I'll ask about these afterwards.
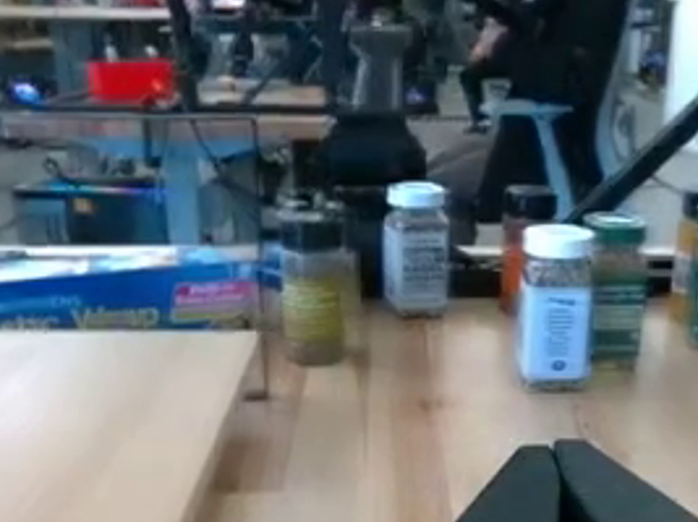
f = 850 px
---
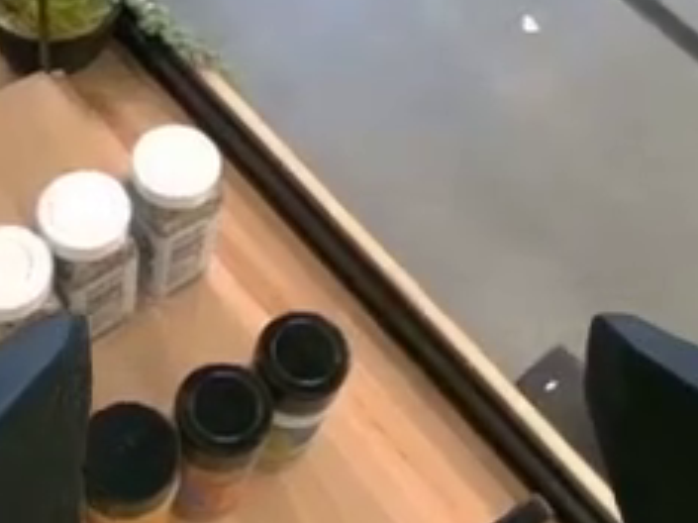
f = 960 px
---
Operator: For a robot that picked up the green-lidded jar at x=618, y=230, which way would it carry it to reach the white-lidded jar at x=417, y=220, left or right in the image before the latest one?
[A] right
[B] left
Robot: B
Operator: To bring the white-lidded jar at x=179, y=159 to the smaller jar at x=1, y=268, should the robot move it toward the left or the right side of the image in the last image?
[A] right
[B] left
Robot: B
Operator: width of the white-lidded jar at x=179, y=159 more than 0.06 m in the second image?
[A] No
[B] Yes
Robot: A
